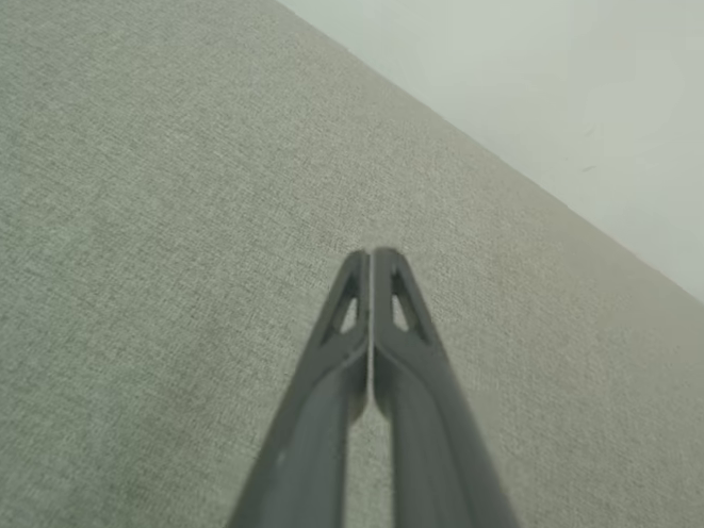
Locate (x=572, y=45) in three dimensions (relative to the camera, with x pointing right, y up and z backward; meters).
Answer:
(0.247, 0.245, -0.560)

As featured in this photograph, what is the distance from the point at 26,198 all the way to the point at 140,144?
0.179 feet

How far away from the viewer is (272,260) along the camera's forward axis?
217mm

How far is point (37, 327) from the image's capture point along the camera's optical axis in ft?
0.520

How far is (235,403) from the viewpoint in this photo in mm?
177

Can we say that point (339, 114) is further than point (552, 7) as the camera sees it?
No

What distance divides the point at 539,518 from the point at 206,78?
264mm

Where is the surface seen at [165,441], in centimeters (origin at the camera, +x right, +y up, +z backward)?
(-5.7, -5.4, -16.0)

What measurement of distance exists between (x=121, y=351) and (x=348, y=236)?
0.117m

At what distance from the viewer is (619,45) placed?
1.812 ft

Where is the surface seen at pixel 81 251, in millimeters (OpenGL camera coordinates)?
(-93, 4, -178)

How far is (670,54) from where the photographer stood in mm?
549

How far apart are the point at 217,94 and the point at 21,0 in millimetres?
100

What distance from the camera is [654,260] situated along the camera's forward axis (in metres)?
0.704

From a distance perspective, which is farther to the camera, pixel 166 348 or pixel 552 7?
pixel 552 7

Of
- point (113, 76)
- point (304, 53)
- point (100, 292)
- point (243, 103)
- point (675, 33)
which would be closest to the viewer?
point (100, 292)

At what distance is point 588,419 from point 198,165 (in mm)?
228

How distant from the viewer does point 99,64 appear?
0.783 ft

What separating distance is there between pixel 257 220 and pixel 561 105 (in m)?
0.506

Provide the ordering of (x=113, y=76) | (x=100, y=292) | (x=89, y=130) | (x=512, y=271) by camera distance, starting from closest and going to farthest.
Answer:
(x=100, y=292)
(x=89, y=130)
(x=113, y=76)
(x=512, y=271)

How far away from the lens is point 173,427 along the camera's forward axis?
0.536 ft

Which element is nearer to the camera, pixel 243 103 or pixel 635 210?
pixel 243 103

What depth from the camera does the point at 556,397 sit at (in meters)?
0.259
